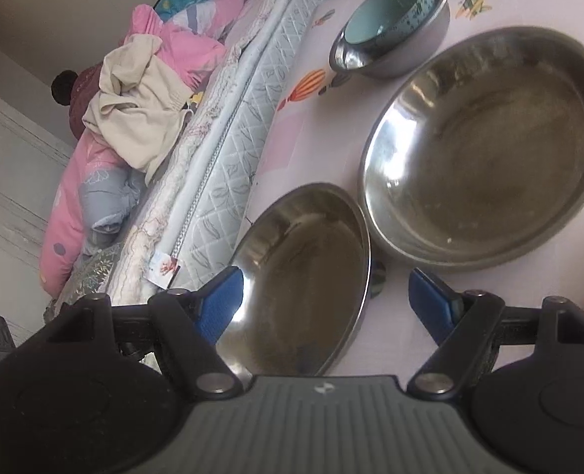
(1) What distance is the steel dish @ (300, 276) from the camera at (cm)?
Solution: 34.2 cm
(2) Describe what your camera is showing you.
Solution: A black gripper with blue fingertips is reaching towards shiny metal bowls on a pale surface with a leaf-like pattern, with a quilted mattress edge and a pile of clothes or fabric beside it.
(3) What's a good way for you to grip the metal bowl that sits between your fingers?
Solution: Pinch its rim firmly, keeping it level.
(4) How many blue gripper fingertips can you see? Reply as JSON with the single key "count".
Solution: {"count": 2}
